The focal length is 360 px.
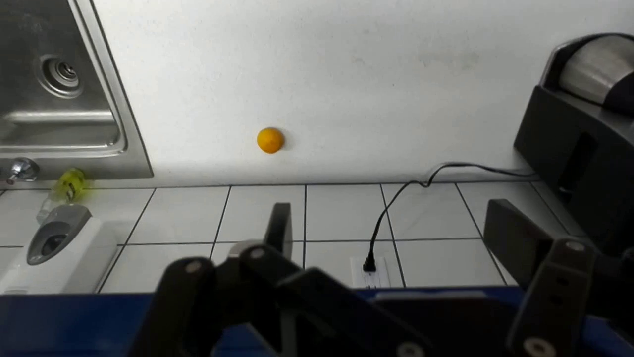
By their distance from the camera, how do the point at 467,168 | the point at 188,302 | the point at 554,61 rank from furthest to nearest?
the point at 467,168, the point at 554,61, the point at 188,302

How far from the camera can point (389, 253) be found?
778 millimetres

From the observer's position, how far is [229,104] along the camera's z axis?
2.748ft

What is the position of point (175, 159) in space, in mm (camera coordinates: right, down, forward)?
(-372, -37, 925)

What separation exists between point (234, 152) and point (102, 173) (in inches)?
14.09

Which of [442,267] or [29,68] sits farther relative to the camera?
[29,68]

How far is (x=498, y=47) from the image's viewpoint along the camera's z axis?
0.768 meters

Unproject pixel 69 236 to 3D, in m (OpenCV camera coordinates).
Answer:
(-0.488, 0.120, 0.704)

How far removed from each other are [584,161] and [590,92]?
0.470ft

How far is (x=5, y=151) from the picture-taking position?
906mm

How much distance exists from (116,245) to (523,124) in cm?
98.0

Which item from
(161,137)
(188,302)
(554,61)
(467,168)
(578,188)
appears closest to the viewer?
(188,302)

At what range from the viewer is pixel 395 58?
77.8 centimetres

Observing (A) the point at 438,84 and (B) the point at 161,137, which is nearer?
(A) the point at 438,84

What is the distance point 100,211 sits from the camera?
0.902m

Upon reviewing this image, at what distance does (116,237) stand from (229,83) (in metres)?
0.436

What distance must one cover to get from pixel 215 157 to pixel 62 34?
0.457 m

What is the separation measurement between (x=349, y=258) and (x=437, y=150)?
0.371 meters

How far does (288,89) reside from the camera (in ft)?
2.678

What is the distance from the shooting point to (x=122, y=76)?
2.604ft

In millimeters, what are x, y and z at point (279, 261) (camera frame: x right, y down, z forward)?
(-12, 26, 109)

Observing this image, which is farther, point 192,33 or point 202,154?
point 202,154

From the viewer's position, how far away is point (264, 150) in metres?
0.869
